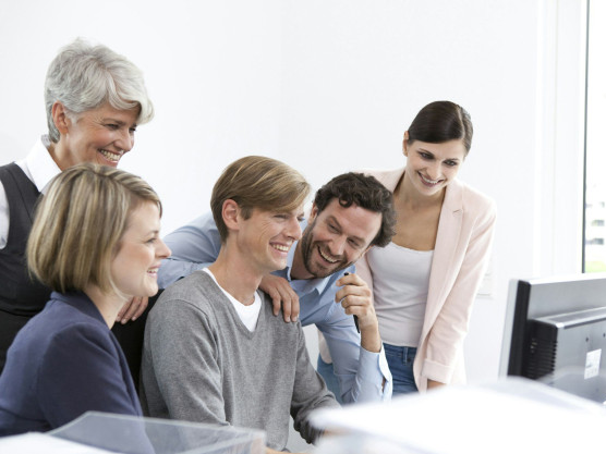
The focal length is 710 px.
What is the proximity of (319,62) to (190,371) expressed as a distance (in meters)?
1.93

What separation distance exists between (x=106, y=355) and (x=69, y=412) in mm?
96

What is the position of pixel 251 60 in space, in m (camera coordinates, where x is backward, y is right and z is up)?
(-2.84, -0.21, 0.66)

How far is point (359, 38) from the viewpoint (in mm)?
2854

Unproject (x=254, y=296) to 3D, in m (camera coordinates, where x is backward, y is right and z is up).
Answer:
(-1.52, -0.10, -0.15)

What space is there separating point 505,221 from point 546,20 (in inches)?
29.9

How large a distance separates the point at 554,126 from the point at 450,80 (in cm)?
43

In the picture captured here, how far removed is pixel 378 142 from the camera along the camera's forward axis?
282 centimetres

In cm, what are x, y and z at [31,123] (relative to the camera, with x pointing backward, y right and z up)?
(-188, -71, 27)

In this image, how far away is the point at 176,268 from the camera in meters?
1.62

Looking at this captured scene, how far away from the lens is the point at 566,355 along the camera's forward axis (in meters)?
1.17

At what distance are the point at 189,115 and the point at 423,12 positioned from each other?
0.98 m

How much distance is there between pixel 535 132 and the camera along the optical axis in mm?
2550

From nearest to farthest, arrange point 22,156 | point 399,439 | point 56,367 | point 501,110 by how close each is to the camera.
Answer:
point 399,439
point 56,367
point 22,156
point 501,110

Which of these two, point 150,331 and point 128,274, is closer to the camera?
point 128,274

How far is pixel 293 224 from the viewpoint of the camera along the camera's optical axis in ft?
4.97

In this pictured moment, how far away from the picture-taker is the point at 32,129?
1879mm

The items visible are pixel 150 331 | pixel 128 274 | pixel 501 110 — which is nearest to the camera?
pixel 128 274

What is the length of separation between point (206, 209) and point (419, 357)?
3.14ft

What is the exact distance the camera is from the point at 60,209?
3.51ft

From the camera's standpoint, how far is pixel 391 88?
2.79m

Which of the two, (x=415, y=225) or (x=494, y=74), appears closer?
(x=415, y=225)

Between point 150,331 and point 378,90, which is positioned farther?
point 378,90
